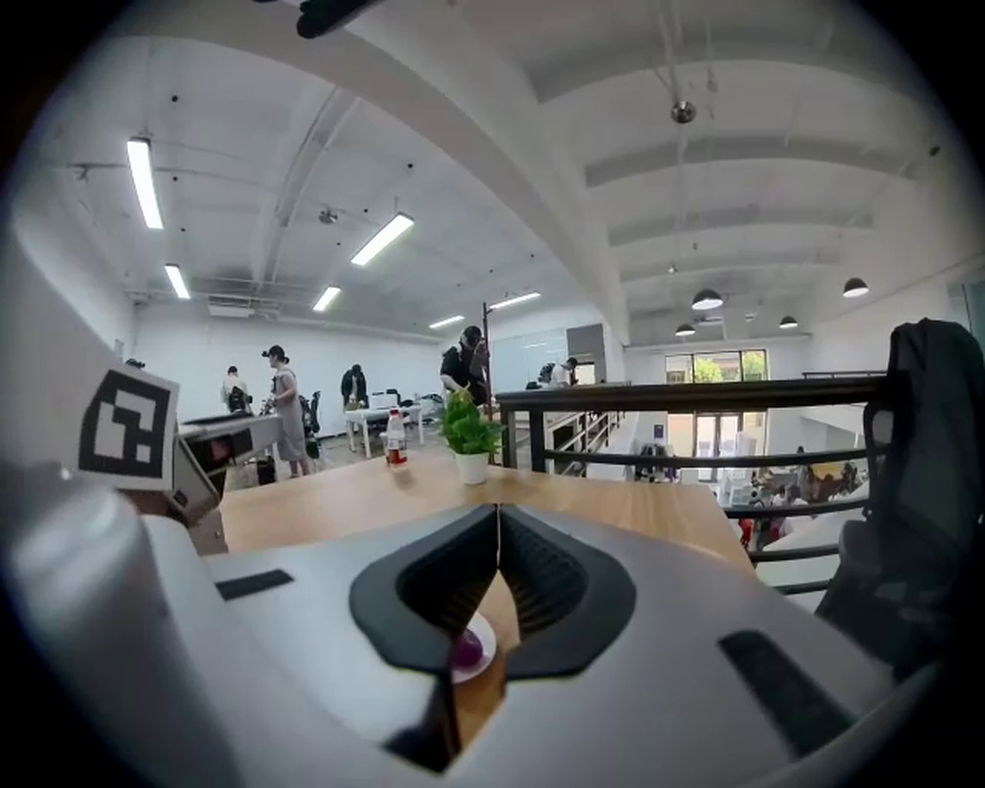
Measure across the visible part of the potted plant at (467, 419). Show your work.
True size ~ 21.9 cm
Edge pixels: (456, 393), (487, 465)
Size in the image = sqrt((487 - 456)**2 + (465 - 393)**2) = 78 px
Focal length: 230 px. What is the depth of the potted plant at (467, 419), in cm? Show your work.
Depth = focal length * true size / size in the image = 230 * 21.9 / 78 = 64.6 cm
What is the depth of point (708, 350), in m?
4.571
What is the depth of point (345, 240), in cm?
290.6
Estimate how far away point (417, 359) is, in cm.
632.8
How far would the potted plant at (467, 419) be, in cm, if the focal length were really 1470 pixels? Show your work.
Depth = focal length * true size / size in the image = 1470 * 21.9 / 78 = 412.7 cm
